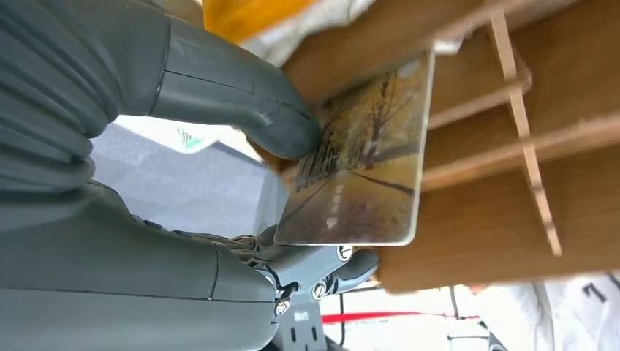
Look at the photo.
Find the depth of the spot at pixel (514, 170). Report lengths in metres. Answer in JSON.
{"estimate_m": 0.184}

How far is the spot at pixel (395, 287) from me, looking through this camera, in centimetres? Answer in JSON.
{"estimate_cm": 20.3}

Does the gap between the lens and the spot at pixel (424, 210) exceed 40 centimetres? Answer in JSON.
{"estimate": false}

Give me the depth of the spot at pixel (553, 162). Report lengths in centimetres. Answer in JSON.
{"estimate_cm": 17.2}

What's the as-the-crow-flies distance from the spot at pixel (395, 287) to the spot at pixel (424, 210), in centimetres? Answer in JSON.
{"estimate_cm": 5.4}

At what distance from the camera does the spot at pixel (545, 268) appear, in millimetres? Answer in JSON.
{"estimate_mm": 157}

